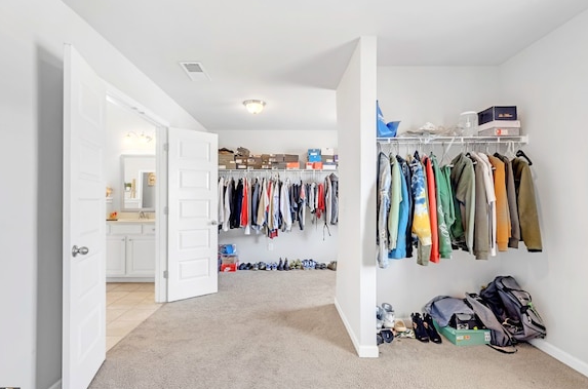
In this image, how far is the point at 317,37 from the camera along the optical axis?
2370 millimetres

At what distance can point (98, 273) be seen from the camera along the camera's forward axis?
2.07 m

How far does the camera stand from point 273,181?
5.11 metres

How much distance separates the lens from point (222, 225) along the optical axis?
4983 millimetres

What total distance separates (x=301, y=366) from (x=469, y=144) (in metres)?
2.42

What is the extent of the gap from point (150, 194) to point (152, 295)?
5.79 ft

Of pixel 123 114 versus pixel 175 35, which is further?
pixel 123 114

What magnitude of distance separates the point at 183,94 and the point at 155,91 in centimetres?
41

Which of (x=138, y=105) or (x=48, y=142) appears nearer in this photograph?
(x=48, y=142)

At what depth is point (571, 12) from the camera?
84.1 inches

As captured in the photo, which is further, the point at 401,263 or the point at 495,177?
the point at 401,263

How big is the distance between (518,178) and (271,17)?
7.59ft

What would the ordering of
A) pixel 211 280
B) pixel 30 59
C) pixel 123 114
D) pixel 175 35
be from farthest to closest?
pixel 123 114 > pixel 211 280 > pixel 175 35 > pixel 30 59

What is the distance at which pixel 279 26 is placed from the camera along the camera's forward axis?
2209mm

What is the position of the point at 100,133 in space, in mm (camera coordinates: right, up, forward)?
(-1389, 434, 2085)

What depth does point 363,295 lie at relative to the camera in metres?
2.38

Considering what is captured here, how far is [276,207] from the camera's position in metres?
4.98

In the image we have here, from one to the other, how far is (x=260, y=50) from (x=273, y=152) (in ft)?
10.3

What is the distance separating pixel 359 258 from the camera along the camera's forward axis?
8.02 feet

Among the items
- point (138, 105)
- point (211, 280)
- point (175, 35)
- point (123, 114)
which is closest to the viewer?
point (175, 35)

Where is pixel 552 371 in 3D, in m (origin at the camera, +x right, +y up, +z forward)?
(1.83, -1.25, 2.18)

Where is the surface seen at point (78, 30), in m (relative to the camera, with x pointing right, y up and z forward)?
(-1.50, 1.14, 2.02)

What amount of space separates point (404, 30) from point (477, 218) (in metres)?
1.56
